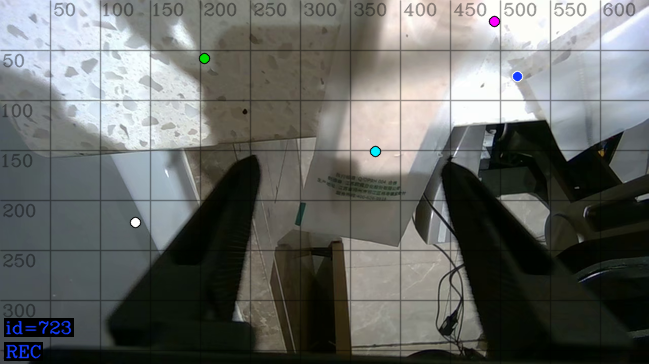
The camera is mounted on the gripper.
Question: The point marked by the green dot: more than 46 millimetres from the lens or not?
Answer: yep

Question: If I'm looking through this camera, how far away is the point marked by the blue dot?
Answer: roughly 89 millimetres

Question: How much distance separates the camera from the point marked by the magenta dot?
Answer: roughly 82 millimetres

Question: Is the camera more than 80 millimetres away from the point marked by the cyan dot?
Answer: yep

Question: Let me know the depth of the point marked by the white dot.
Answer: roughly 403 millimetres

